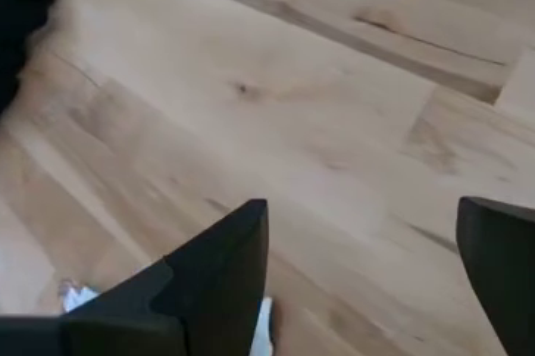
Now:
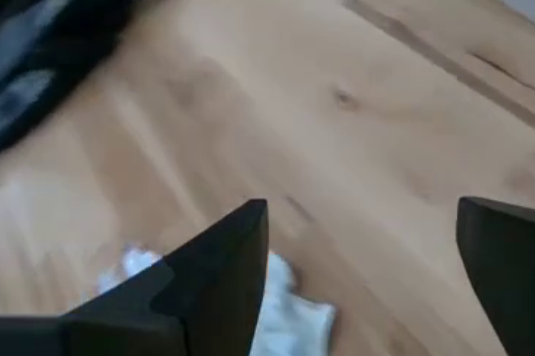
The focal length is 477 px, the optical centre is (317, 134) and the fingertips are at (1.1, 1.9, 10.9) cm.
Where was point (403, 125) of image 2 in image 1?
[303, 103]
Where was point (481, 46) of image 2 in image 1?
[362, 8]
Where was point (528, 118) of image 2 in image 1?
[417, 69]
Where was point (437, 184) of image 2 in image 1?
[344, 152]
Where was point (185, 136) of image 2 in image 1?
[101, 163]
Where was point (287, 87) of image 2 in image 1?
[189, 91]
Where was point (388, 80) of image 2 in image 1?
[282, 61]
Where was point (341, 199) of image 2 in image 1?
[258, 189]
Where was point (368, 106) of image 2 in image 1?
[267, 92]
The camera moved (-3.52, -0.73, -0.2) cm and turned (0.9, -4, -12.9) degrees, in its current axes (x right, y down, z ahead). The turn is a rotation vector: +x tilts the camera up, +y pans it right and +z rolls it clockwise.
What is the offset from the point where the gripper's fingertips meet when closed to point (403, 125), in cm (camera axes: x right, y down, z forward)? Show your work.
In image 1: (303, 103)
Lens distortion: small
With the camera's turn undone = (303, 103) rotated by (-0.9, 4, 12.9) degrees = (342, 112)
Parallax in x = 342 - 403 = -61 px
Pixels from centre = 342 - 317 = 25 px
Depth = (focal length × move right - pixels from centre × move ahead) / parallax = (477 × (-3.52) - 25 × (-0.2)) / (-61) = (-1679.04 - (-5)) / (-61) = -1674.04 / (-61) = 27.4 cm
Right of the camera = (x - centre x) × depth / focal length = (403 - 317) × 27.4 / 477 = 4.9 cm
Down from the camera = (y - centre y) × depth / focal length = (125 - 134) × 27.4 / 477 = -0.5 cm
Offset = (right, down, depth) - fingertips = (4.9, -0.5, 27.4) - (1.1, 1.9, 10.9) = (3.8, -2.4, 16.5) cm
Between the fingers? no
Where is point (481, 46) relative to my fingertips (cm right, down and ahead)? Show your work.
In image 1: (362, 8)
Lens distortion: small
With the camera's turn undone = (362, 8) rotated by (-0.9, 4, 12.9) degrees = (422, 32)
Parallax in x = 422 - 481 = -59 px
Pixels from centre = 422 - 317 = 105 px
Depth = (focal length × move right - pixels from centre × move ahead) / parallax = (477 × (-3.52) - 105 × (-0.2)) / (-59) = (-1679.04 - (-21)) / (-59) = -1658.04 / (-59) = 28.1 cm
Right of the camera = (x - centre x) × depth / focal length = (481 - 317) × 28.1 / 477 = 9.7 cm
Down from the camera = (y - centre y) × depth / focal length = (46 - 134) × 28.1 / 477 = -5.2 cm
Offset = (right, down, depth) - fingertips = (9.7, -5.2, 28.1) - (1.1, 1.9, 10.9) = (8.6, -7.1, 17.2) cm
Between the fingers? no
